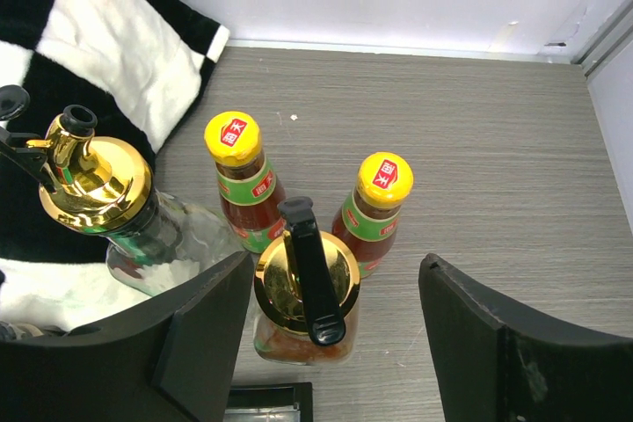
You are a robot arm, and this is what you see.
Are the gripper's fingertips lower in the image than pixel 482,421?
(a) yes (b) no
b
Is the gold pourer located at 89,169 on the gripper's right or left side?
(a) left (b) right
a
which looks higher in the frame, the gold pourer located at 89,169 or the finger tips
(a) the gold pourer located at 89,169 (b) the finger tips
a
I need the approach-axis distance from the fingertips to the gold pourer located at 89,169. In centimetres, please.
0.7 cm.
